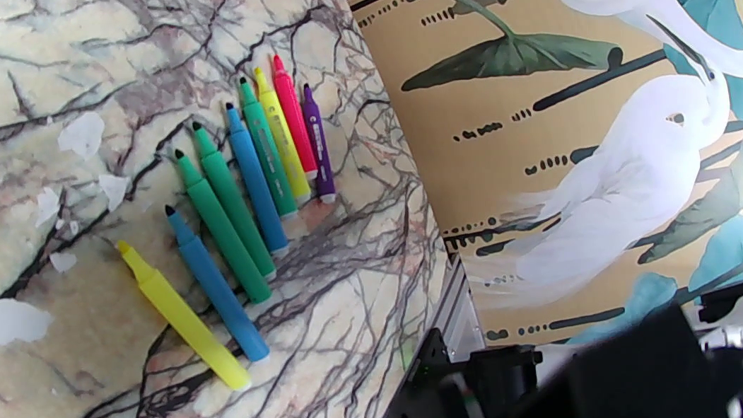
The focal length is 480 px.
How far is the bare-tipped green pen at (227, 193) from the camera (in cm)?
33.7
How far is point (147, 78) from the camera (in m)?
0.29
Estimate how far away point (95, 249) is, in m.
0.23
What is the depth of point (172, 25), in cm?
32.1
